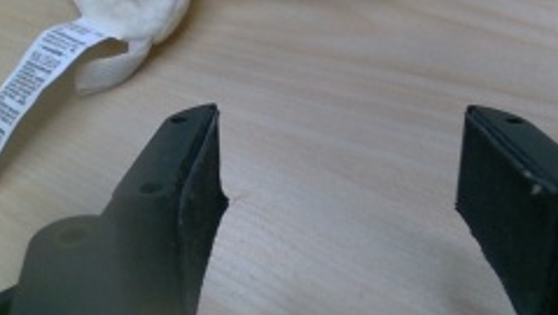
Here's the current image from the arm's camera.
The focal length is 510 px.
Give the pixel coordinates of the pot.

pot not found

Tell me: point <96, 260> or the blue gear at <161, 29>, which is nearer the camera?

not in the image

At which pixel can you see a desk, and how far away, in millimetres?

<505, 8>, 168 millimeters

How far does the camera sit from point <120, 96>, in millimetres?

183

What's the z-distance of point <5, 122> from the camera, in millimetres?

173

